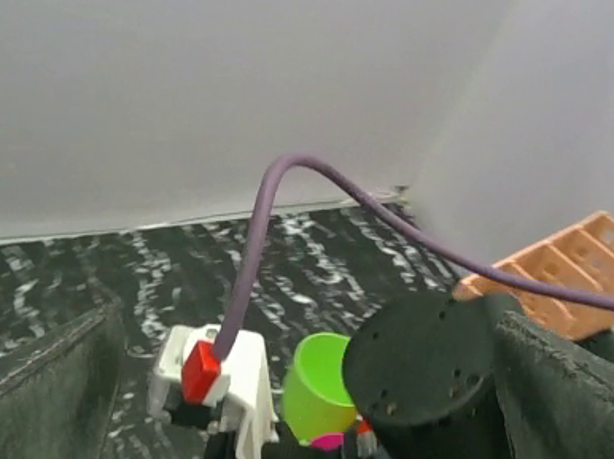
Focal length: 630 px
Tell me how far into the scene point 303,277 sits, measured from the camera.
35.9 inches.
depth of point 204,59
31.1 inches.
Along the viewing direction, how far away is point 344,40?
34.6 inches.
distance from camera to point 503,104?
40.1 inches.
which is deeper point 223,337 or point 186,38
Point 186,38.
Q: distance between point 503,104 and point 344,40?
12.1 inches.
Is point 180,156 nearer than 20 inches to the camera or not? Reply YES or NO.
NO.
